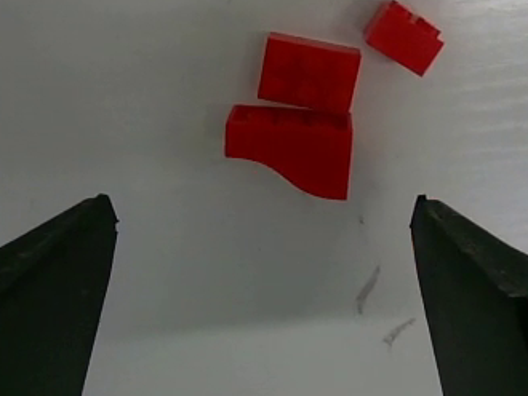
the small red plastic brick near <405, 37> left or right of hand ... right
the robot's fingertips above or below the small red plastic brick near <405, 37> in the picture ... below
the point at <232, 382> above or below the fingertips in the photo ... below
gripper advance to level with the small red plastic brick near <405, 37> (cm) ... 3
